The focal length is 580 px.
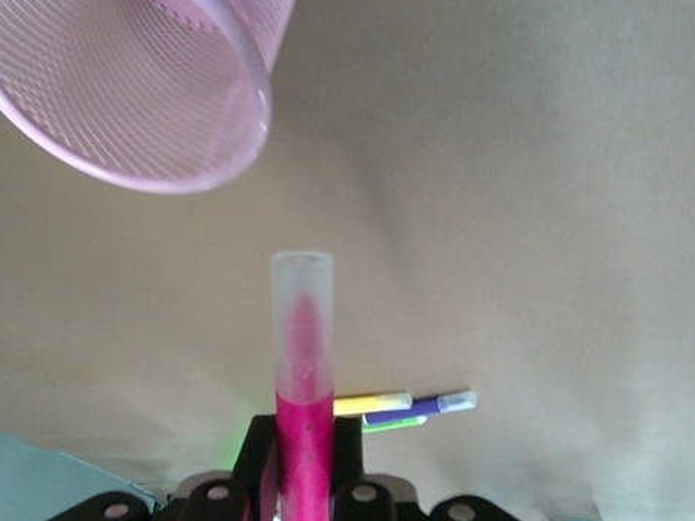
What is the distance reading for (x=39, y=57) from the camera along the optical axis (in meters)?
0.19

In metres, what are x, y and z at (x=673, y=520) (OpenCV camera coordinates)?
(0.460, 0.367, 0.811)

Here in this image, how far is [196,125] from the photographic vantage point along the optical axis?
20.8 cm

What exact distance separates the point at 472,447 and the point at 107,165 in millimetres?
578

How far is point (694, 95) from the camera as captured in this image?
25.2 centimetres

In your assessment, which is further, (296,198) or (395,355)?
(395,355)

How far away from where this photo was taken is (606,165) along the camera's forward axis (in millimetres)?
291

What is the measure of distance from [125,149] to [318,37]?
0.10 metres

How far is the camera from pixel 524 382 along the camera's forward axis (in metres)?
0.51

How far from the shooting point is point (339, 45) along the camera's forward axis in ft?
0.83

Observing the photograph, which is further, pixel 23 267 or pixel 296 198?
pixel 23 267

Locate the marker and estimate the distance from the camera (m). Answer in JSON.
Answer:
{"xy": [303, 400], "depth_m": 0.142}

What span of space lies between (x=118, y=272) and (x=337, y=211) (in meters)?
0.20

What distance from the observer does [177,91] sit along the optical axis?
219 millimetres

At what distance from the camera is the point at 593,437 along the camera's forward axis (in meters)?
0.59

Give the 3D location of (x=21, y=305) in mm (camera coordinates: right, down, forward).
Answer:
(-288, 39, 502)

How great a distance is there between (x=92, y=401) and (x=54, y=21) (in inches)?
23.67

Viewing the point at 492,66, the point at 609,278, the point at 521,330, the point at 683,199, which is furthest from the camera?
the point at 521,330
